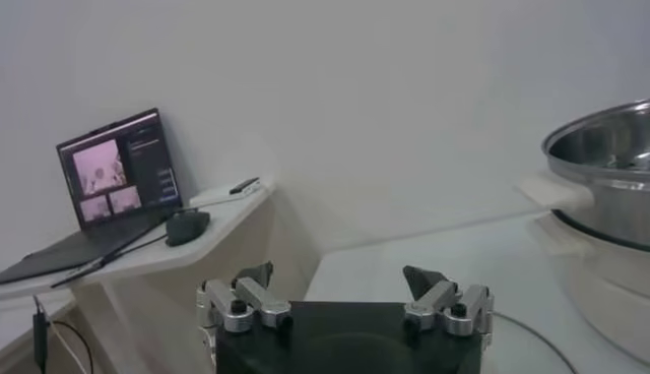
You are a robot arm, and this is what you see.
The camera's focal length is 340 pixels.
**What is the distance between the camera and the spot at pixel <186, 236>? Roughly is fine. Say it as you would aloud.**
Fifty-five centimetres

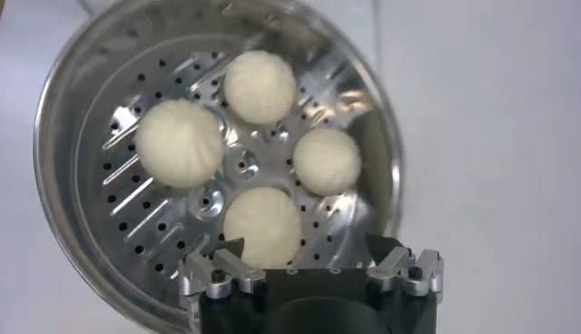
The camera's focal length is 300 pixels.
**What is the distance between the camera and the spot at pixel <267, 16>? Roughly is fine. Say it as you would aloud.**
Thirty centimetres

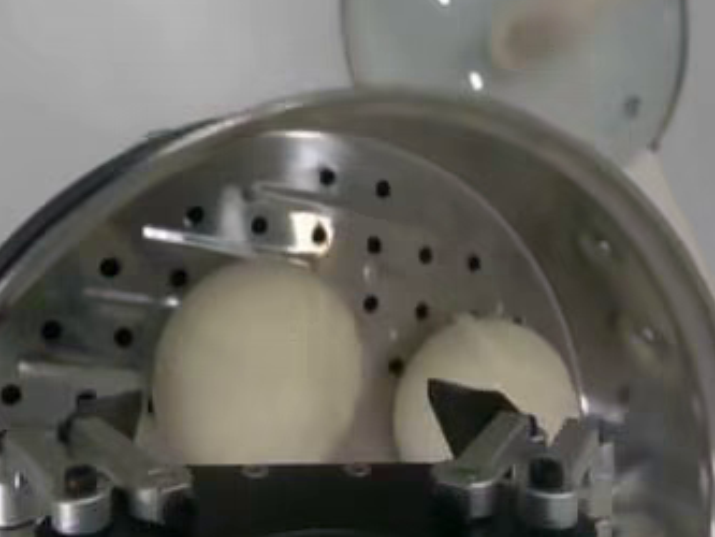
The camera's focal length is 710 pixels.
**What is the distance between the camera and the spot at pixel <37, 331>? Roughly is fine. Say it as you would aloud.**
Twenty-two centimetres

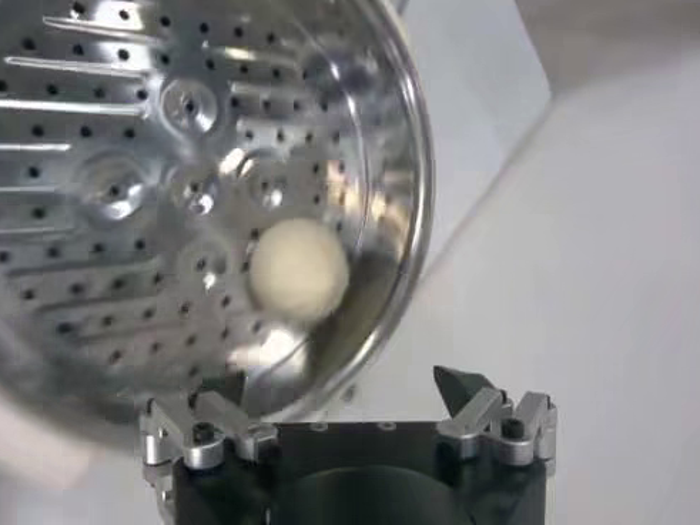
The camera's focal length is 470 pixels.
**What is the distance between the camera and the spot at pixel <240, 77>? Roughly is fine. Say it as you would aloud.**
Thirty-two centimetres

